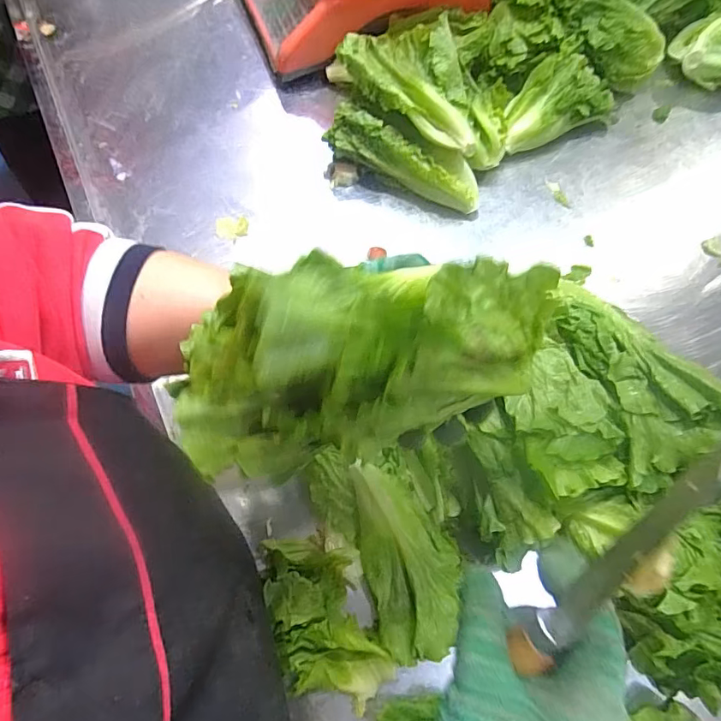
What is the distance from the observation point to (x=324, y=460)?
440 mm

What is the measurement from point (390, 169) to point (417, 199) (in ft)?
0.150

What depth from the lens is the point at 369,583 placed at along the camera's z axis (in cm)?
41.2

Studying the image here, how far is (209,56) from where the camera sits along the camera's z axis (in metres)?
0.674

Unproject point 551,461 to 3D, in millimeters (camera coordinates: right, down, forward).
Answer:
(140, 74, 367)

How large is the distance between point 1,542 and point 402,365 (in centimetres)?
15.8

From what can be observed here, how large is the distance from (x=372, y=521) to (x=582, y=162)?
0.510 m

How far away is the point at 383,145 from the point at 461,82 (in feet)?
0.394

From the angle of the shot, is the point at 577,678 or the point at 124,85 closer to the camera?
the point at 577,678

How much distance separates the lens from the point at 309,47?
0.612m

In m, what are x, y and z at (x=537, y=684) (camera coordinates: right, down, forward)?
(0.073, 0.134, 0.207)

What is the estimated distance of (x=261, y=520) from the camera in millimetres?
449

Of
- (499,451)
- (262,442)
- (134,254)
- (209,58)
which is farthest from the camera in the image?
(209,58)

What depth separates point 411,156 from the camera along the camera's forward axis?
547 millimetres

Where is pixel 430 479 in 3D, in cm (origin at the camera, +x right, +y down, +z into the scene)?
(6.0, 10.2, 42.8)

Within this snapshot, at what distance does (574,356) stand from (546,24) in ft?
1.464

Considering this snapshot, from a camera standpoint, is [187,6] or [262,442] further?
[187,6]

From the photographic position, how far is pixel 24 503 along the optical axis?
18.7cm

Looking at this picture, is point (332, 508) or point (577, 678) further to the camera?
point (332, 508)

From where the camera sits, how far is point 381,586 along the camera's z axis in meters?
0.408

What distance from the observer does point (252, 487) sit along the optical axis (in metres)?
0.446

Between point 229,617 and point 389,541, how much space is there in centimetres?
19.2

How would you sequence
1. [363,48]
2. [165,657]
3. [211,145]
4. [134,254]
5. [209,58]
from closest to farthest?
[165,657]
[134,254]
[363,48]
[211,145]
[209,58]
